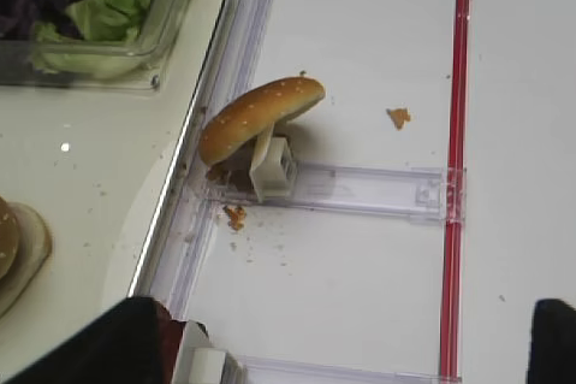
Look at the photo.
The TCP must translate sideways to align with the red strip, by 8cm right.
The gripper's remaining advance to be level with the red strip is 28cm.
